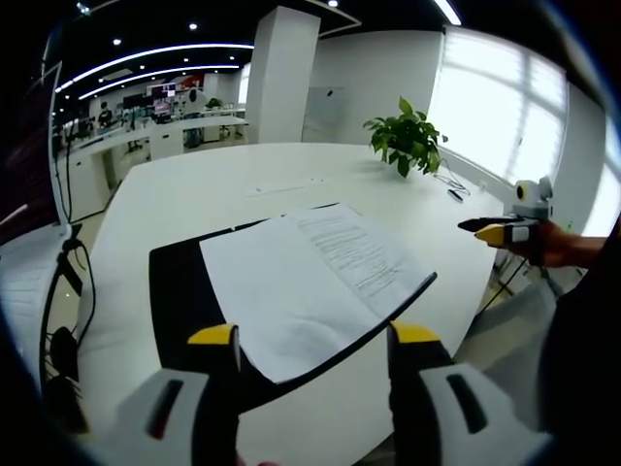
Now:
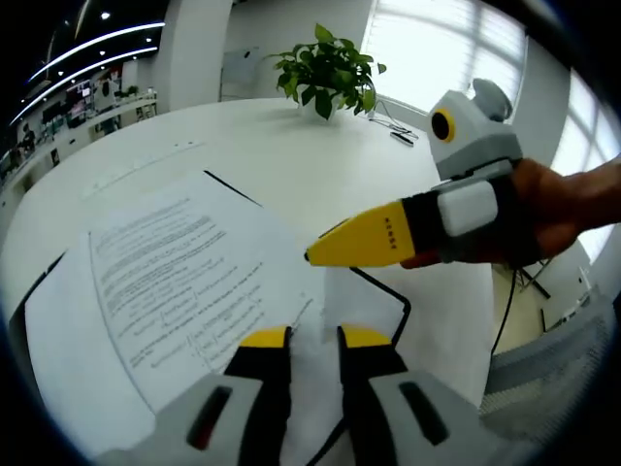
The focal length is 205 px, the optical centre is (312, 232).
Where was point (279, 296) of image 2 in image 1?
[391, 257]
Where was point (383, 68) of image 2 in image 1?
[446, 138]
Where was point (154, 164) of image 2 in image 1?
[304, 189]
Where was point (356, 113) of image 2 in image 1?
[424, 172]
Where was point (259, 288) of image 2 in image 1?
[384, 254]
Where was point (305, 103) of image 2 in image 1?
[390, 163]
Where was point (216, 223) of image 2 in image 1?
[362, 229]
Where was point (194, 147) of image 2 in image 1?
[326, 184]
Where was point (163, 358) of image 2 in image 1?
[350, 268]
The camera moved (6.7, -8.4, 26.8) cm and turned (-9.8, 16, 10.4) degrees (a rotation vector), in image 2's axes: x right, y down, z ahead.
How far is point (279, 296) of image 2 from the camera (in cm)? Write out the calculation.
Same point in image 1: (391, 257)
Lens distortion: small
Corrected for the turn = (391, 257) rotated by (9.8, -16, -10.4) degrees = (330, 213)
Parallax in y = 213 − 296 = -83 px
Pixels from centre = 213 − 232 = -19 px
Depth = (focal length × move down − pixels from centre × move ahead) / parallax = (205 × (-8.4) − (-19) × 26.8) / (-83) = (-1722 − (-509.2)) / (-83) = -1212.8 / (-83) = 14.6 cm
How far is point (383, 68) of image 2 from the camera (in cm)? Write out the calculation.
Same point in image 1: (446, 138)
Lens distortion: too large to triangulate
Depth by eye ≈ 52.8 cm
